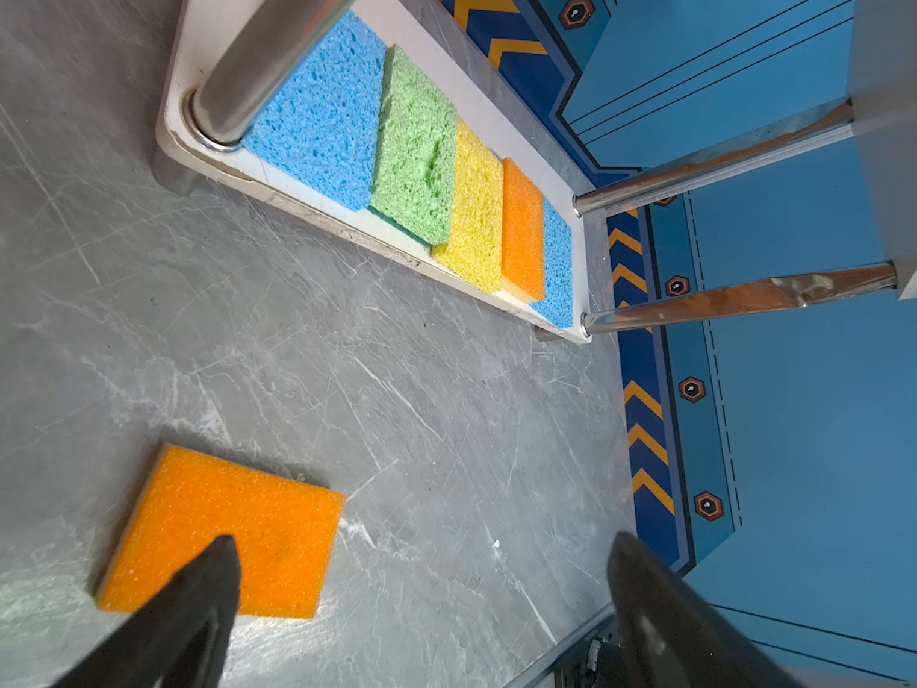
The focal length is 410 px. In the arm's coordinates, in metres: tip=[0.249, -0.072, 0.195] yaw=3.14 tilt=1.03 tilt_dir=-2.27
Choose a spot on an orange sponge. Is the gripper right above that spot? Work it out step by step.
Orange sponge: pixel (250, 509)
Spot straight below the gripper: (178, 496)
Gap right in the picture: about 0.038 m
Gap up in the picture: about -0.010 m
Picture right, in the arm's axes = (cos(yaw), sin(yaw)) = (cos(3.14), sin(3.14)) = (-1.000, 0.002)
Picture up, in the arm's axes = (-sin(yaw), cos(yaw)) = (-0.002, -1.000)
Move = gap right * picture right + gap up * picture up = 0.038 * (-1.000, 0.002) + (-0.010) * (-0.002, -1.000) = (-0.038, 0.010) m
Target = tip + move = (0.249, -0.072) + (-0.038, 0.010) = (0.211, -0.062) m
Length of the move = sqrt((-0.038)^2 + 0.010^2) = 0.039 m
Lined up (within 0.02 m)? 0.039 >= 0.02, so no
